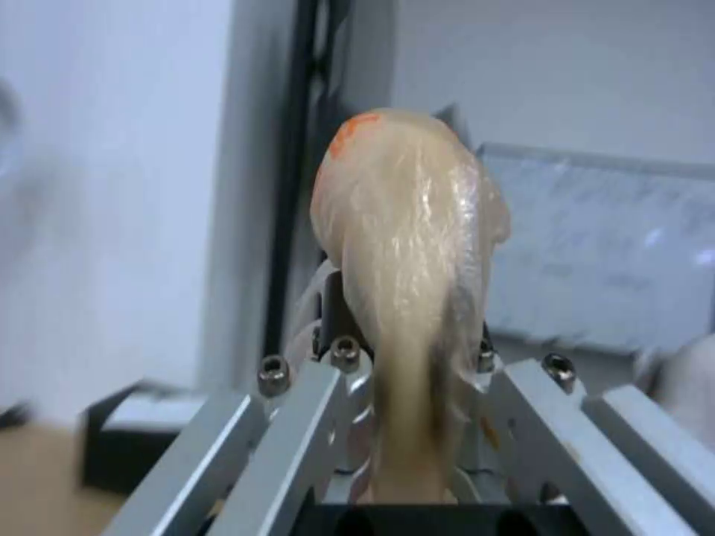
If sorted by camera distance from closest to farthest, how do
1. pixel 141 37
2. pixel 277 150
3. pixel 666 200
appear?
1. pixel 141 37
2. pixel 277 150
3. pixel 666 200

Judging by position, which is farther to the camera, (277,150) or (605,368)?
(605,368)

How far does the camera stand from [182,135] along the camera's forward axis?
66.2 centimetres

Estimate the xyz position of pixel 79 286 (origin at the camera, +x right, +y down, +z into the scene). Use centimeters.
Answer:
(-53.6, 2.9, 69.1)

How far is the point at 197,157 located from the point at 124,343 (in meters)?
0.300

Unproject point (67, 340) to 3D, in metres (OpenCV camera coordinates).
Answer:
(-0.562, 0.107, 0.694)

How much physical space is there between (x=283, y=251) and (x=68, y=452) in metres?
0.460

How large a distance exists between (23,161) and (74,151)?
107 millimetres

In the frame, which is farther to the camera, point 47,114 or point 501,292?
point 501,292

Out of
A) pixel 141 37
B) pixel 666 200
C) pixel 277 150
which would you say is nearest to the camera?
pixel 141 37

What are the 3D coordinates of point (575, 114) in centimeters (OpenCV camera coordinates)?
(155.0, -81.9, 258.7)

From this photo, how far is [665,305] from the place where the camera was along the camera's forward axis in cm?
258.0

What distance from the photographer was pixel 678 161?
2540mm

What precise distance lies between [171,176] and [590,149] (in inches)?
111.37

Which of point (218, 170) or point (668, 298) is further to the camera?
point (668, 298)

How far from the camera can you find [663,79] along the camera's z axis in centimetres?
247.4

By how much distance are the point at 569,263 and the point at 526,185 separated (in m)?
0.528

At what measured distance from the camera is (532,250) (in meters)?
2.668

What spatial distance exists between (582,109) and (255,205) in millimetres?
2650

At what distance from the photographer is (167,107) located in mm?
663

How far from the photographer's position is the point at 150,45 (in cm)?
66.2

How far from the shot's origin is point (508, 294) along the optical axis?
267.9 cm

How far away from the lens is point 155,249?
67.4 centimetres
